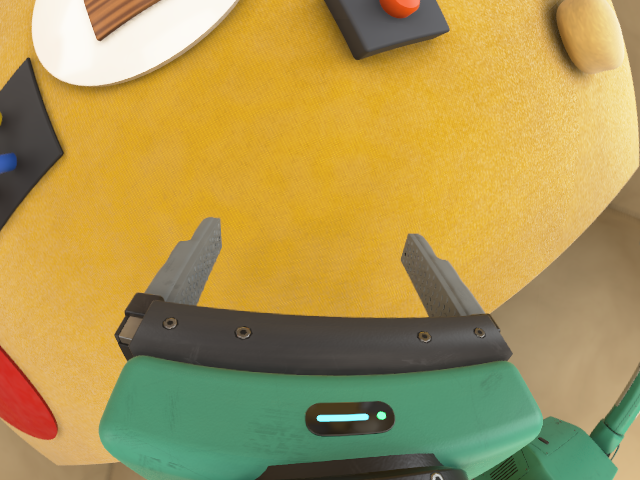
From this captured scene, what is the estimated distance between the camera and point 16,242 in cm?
26.4

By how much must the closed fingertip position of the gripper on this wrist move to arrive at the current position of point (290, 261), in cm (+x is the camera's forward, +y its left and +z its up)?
(20.6, 3.6, -2.9)

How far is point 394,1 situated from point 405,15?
0.03m

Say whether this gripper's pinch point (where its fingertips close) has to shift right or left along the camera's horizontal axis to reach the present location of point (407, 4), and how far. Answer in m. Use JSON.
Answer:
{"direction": "right", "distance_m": 0.096}

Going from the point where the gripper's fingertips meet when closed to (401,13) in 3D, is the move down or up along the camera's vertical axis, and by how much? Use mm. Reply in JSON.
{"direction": "up", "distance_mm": 249}

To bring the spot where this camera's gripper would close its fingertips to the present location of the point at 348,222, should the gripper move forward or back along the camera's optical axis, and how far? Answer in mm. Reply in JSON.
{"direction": "forward", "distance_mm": 204}

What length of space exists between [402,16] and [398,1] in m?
0.03

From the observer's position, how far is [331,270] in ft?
1.27

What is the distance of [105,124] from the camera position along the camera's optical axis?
257 millimetres

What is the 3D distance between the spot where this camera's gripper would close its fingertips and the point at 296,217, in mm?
191

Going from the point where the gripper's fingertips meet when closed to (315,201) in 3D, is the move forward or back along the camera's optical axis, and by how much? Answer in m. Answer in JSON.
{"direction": "forward", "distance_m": 0.185}

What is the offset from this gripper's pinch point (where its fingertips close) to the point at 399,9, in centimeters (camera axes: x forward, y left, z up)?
(5.9, -8.8, 24.8)

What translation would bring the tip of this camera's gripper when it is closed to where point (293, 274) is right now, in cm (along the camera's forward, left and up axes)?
(21.4, 3.3, -4.7)

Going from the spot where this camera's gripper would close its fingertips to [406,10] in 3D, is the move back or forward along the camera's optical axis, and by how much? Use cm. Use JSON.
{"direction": "forward", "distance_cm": 5.9}

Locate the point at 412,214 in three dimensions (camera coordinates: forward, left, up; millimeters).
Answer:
(384, -131, 36)

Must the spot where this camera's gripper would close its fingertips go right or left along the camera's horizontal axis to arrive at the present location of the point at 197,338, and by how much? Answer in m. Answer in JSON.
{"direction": "left", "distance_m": 0.028}

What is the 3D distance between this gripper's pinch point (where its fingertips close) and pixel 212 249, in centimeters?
5.9

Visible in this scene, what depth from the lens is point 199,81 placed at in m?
0.27

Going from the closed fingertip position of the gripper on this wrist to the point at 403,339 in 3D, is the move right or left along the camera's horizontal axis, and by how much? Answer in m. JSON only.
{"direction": "right", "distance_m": 0.026}

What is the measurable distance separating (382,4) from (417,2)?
0.04 metres
